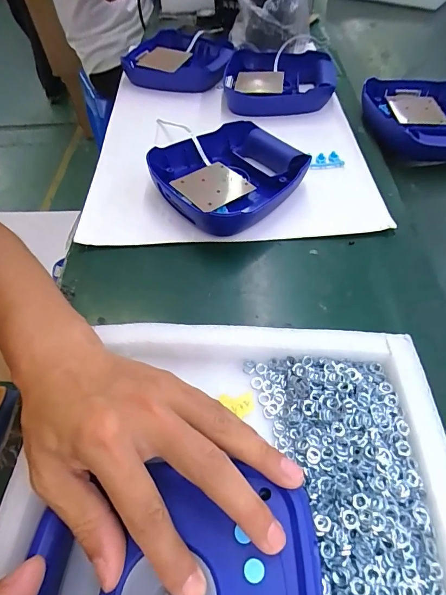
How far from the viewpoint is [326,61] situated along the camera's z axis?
64.6 centimetres

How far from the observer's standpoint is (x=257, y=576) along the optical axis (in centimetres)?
20.0

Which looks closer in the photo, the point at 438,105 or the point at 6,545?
the point at 6,545

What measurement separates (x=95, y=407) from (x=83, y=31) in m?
1.09

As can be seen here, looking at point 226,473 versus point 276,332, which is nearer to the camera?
point 226,473

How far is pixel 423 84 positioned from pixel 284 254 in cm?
42.8

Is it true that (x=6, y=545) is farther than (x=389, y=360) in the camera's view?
No

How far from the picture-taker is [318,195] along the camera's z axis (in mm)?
512

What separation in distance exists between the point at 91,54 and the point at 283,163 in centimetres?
80.5

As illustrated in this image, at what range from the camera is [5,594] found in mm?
186

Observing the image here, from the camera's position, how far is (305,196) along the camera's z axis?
499 millimetres

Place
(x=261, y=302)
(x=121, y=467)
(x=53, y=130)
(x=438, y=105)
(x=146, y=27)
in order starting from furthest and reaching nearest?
1. (x=53, y=130)
2. (x=146, y=27)
3. (x=438, y=105)
4. (x=261, y=302)
5. (x=121, y=467)

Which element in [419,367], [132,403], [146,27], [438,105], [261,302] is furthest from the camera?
[146,27]

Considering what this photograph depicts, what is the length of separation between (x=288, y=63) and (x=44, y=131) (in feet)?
5.29

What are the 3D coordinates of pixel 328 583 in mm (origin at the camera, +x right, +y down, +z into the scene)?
(63, 171, 220)

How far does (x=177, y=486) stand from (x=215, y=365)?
114 mm

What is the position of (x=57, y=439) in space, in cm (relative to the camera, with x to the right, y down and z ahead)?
(-9.5, 8.1, 21.0)

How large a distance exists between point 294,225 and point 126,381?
1.131ft

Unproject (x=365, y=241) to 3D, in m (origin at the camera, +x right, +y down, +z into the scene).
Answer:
(0.167, -0.065, 0.428)

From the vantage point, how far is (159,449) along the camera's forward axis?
213 millimetres

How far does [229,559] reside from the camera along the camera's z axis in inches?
8.11

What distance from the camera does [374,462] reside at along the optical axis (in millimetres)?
251

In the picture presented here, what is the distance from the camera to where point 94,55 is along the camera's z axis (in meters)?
1.00
